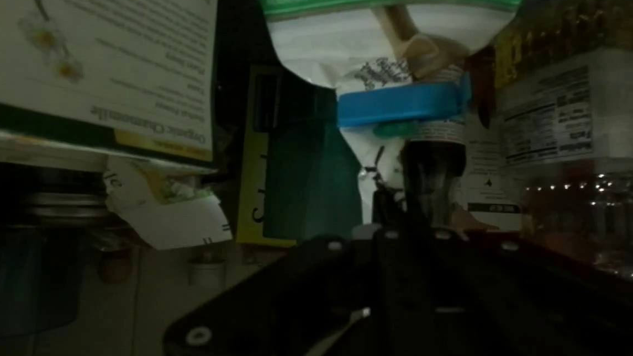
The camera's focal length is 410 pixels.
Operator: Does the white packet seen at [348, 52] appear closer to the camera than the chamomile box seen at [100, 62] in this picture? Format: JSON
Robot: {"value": false}
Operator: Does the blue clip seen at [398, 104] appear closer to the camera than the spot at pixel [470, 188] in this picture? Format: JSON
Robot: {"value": true}
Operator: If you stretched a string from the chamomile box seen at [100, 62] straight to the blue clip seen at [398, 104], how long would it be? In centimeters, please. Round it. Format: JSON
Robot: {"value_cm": 11}
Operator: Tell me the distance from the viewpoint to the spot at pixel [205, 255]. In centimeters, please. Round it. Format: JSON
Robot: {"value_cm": 37}
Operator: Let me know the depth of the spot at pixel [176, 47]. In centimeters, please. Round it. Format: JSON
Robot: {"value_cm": 16}
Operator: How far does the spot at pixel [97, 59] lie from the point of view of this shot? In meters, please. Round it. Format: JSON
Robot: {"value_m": 0.13}
